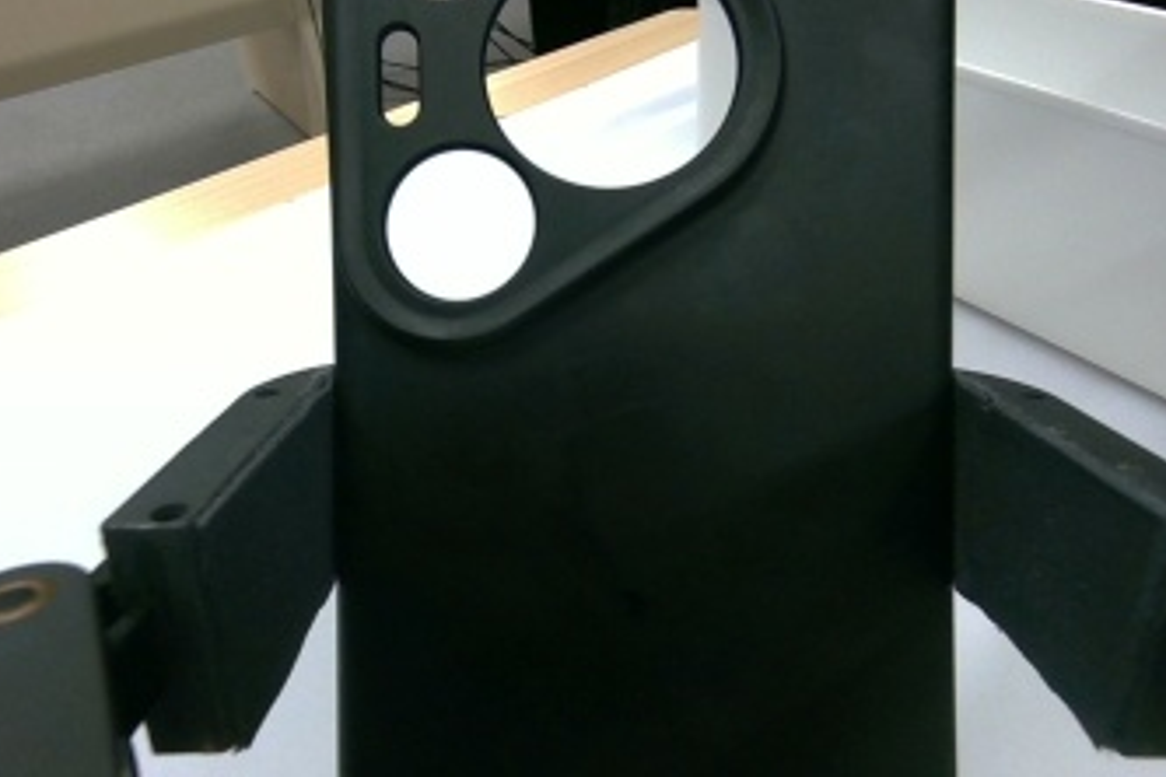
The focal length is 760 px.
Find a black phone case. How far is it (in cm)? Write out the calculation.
Position in the image: (642, 435)
Edges: (339, 358), (945, 355)
Apparent span = √((945 - 339)² + (358 - 355)²) = 606 px
Physical span ≈ 6.8 cm
Depth = focal length · physical span / apparent span = 760 · 6.8 / 606 = 8.5 cm
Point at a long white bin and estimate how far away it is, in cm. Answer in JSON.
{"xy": [1164, 306], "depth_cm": 25.3}
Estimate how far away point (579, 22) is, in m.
1.53
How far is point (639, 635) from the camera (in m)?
0.09
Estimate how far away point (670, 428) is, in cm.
8.4
